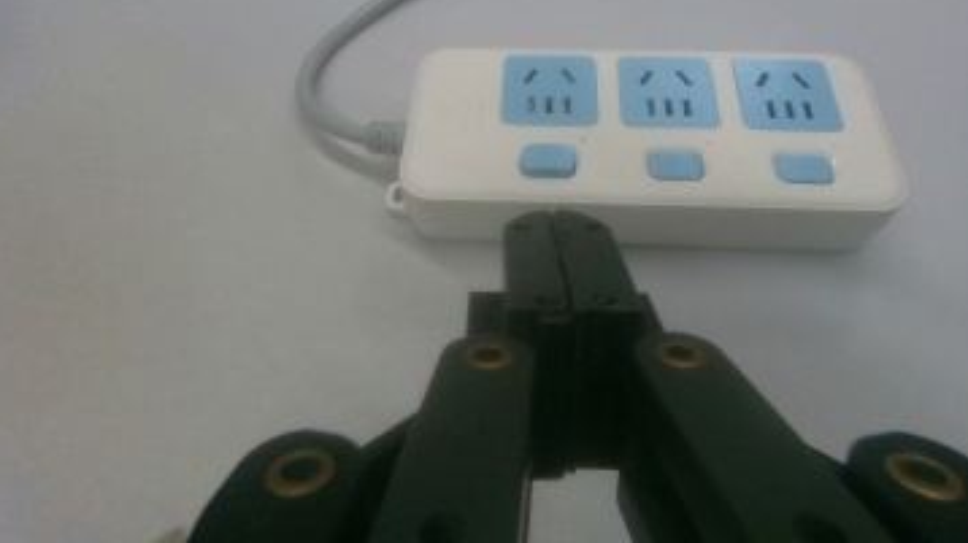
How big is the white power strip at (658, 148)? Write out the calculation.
True size ≈ 16.3 cm
Endpoints: (407, 144), (894, 153)
Apparent size = sqrt((894 - 407)^2 + (153 - 144)^2) = 487 px
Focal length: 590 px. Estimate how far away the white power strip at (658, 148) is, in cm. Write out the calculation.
Distance from the camera = focal length * true size / apparent size = 590 * 16.3 / 487 = 19.7 cm
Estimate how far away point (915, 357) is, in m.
0.19
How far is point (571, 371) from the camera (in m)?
0.08
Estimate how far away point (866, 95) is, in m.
0.21
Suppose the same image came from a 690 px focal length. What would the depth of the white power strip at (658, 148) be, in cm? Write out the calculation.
Distance from the camera = focal length * true size / apparent size = 690 * 16.3 / 487 = 23.1 cm
